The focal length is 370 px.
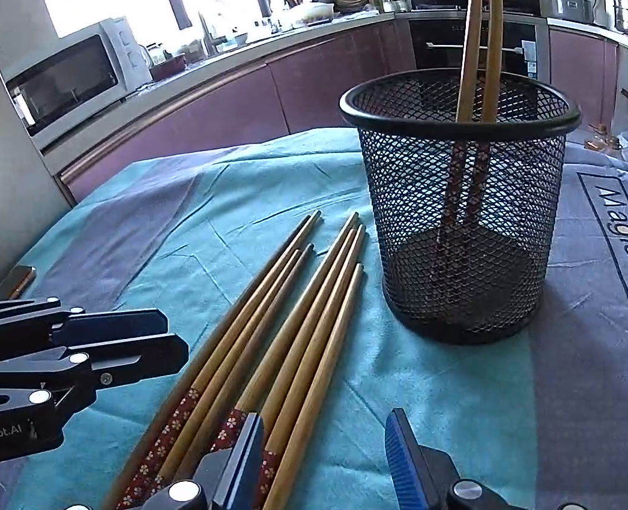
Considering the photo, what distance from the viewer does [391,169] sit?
0.122 m

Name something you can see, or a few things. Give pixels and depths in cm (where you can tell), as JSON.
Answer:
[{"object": "black mesh cup", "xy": [463, 204]}, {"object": "microwave", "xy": [74, 78], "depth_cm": 71.3}]

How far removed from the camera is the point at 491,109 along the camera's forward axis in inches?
5.25

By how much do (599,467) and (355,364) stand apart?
0.113m

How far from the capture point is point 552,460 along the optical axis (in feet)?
0.321

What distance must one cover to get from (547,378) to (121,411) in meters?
0.206

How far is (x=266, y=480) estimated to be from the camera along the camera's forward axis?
0.115m

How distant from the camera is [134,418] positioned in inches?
6.21

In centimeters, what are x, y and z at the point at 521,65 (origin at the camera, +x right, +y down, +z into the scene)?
(122.5, -124.3, 180.9)

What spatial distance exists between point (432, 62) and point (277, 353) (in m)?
2.464

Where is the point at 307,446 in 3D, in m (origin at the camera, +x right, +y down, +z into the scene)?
(-0.003, 0.073, 0.129)

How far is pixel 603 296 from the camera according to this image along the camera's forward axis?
148mm

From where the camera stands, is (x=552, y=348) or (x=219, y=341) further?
(x=219, y=341)

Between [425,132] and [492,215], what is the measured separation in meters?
0.037

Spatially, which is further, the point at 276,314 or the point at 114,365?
the point at 276,314

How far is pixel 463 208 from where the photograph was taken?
4.48 inches

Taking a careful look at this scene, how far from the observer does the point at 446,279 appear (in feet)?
0.446
